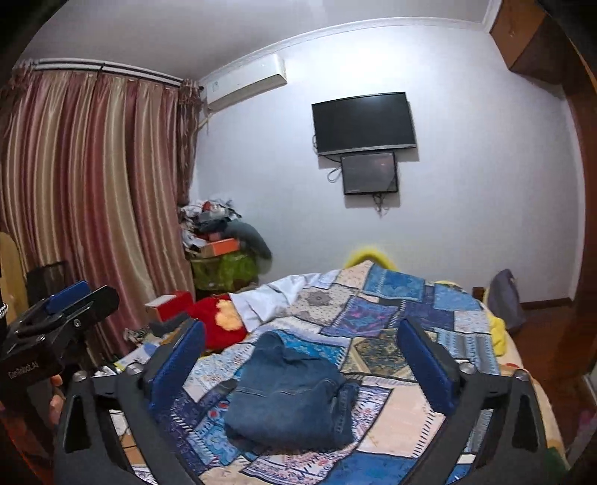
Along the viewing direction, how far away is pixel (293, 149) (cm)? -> 175.6
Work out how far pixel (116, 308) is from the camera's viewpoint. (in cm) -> 11.2
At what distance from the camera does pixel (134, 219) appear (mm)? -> 1503
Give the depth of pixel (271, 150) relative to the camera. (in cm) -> 183.4
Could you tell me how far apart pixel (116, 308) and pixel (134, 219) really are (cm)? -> 188.5
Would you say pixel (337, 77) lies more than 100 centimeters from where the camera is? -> Yes
